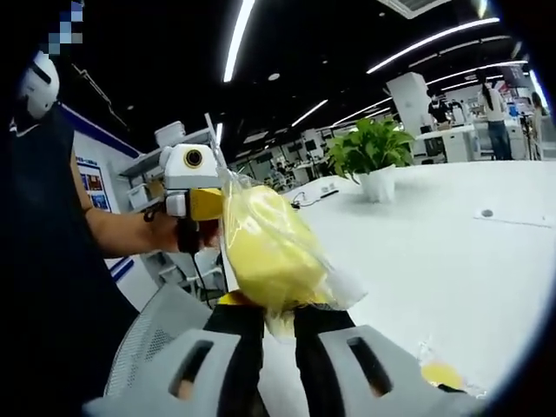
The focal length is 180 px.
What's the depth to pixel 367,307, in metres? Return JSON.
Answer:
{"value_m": 0.25}
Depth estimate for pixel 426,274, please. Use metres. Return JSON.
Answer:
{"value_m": 0.24}
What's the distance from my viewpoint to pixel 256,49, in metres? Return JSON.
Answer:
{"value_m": 2.10}
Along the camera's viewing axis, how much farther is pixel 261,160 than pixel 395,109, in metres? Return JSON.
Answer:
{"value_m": 1.82}
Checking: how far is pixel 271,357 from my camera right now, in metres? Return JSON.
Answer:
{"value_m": 0.22}
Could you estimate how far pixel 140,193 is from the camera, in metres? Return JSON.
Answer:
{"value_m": 1.78}
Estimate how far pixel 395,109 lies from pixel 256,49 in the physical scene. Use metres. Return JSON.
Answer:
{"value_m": 4.28}
